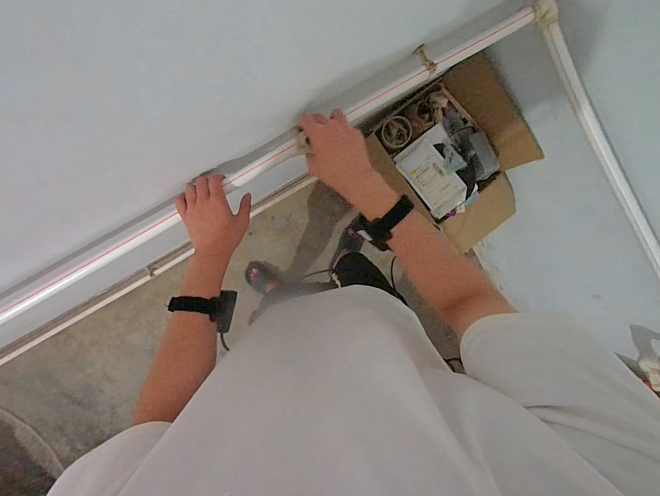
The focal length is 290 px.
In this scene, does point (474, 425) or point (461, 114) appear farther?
point (461, 114)

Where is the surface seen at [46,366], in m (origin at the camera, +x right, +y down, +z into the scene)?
(-1.333, 0.553, 1.372)

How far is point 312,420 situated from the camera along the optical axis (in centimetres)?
27.6

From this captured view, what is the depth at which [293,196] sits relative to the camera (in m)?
1.425

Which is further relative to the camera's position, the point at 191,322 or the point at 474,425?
the point at 191,322

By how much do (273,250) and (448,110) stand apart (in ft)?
3.160

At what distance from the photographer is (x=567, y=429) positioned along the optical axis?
0.596 feet

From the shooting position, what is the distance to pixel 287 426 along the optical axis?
279 mm

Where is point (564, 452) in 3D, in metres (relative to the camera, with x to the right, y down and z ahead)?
(0.135, 0.118, 0.167)

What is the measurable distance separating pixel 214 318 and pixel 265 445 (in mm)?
245

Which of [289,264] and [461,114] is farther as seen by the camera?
[289,264]

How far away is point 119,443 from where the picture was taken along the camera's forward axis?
31.4cm

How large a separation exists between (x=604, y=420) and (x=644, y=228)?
26.15 inches

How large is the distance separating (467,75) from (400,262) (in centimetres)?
55.2

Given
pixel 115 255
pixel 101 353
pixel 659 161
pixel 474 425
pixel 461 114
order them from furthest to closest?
1. pixel 101 353
2. pixel 461 114
3. pixel 659 161
4. pixel 115 255
5. pixel 474 425

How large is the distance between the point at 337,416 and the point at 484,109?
2.924ft

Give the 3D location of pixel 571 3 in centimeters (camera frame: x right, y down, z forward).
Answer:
(47.9, -48.4, 57.6)

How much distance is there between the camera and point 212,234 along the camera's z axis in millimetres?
471

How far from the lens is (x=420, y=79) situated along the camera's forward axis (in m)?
0.521

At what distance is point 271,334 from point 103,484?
0.223 metres

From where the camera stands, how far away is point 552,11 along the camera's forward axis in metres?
0.512

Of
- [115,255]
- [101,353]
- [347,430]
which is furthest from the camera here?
[101,353]

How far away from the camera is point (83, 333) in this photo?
138.6 centimetres
